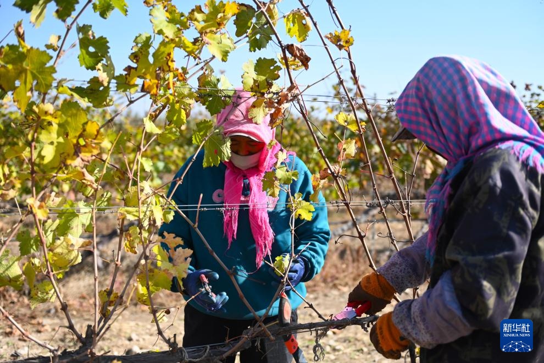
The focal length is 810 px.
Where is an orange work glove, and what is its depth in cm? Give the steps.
Pixel: (388, 337)
Opposite edges: (379, 317), (397, 358)
Span in pixels = √((397 − 379)² + (358 − 317)²) = 45 px
True span ≈ 11.3 cm
Distance from the camera = focal length × true span ÷ span in pixels = 810 × 11.3 ÷ 45 = 203.4 cm
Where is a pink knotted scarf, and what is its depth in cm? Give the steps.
Pixel: (253, 175)
Opposite edges: (242, 91), (258, 266)
Span in pixels = √((258 − 242)² + (266 − 91)²) = 176 px
True span ≈ 55.6 cm
Distance from the camera = focal length × true span ÷ span in pixels = 810 × 55.6 ÷ 176 = 255.9 cm
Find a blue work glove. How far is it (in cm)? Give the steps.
Pixel: (204, 295)
Opposite edges: (187, 274), (226, 311)
Span in pixels = √((226 − 187)² + (311 − 274)²) = 54 px
True span ≈ 16.5 cm
Distance from the camera = focal length × true span ÷ span in pixels = 810 × 16.5 ÷ 54 = 247.5 cm
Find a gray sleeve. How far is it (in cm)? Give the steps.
Pixel: (432, 316)
Opposite edges: (398, 329), (460, 305)
Span in pixels = √((460 − 398)² + (329 − 305)²) = 66 px
True span ≈ 15.4 cm
Distance from the camera = focal length × true span ÷ span in pixels = 810 × 15.4 ÷ 66 = 189.0 cm
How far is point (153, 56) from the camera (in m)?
2.081
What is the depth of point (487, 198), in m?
1.800
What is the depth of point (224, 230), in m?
2.565
